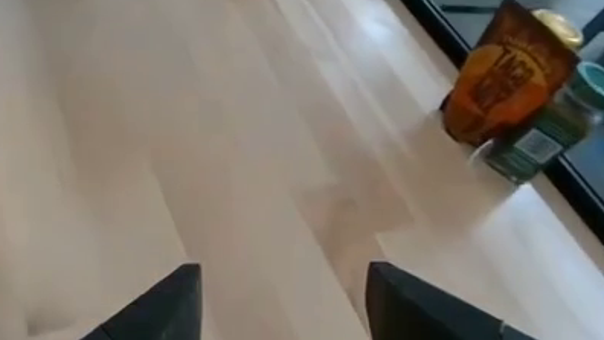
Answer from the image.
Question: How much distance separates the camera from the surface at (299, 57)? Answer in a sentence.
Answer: I'd estimate 47.2 cm.

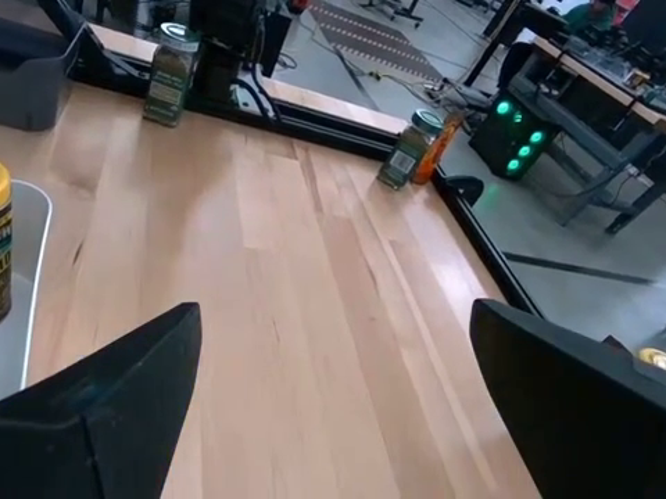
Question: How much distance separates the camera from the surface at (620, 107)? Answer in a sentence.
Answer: I'd estimate 296.5 cm.

